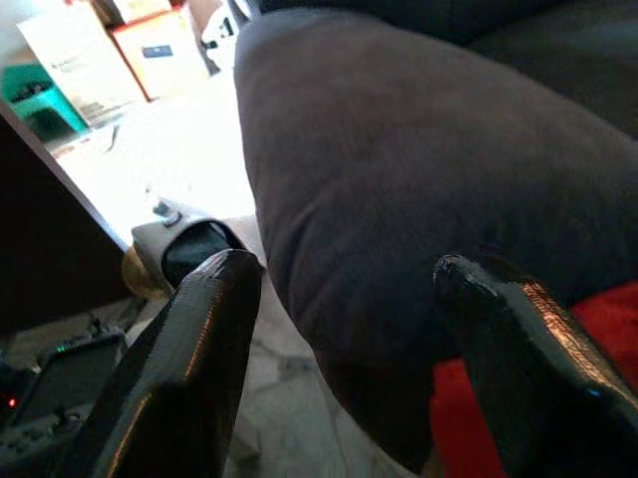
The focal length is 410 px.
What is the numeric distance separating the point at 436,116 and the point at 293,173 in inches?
3.64

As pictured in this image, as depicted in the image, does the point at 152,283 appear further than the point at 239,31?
Yes

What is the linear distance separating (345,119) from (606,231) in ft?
0.52

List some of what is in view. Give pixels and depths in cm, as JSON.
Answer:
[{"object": "armrest", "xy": [399, 178], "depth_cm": 20.9}]

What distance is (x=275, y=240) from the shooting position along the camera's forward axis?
0.24 m

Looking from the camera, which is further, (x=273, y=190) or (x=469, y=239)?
(x=273, y=190)

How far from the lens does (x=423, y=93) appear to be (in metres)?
0.26

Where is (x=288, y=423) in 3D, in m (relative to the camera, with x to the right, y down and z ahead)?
(-0.062, 0.354, 0.761)

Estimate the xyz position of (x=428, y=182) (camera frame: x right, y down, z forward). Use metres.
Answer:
(0.054, -0.028, 0.203)

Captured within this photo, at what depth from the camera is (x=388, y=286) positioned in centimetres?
19.1

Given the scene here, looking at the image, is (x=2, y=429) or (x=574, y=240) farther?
(x=2, y=429)

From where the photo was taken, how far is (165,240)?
876mm

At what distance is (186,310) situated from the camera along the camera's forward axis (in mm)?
69

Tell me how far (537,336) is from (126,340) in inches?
20.25

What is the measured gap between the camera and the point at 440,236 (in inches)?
7.48

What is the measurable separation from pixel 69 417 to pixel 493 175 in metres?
0.38

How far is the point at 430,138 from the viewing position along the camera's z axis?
0.22 m

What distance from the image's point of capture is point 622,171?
21.2 centimetres
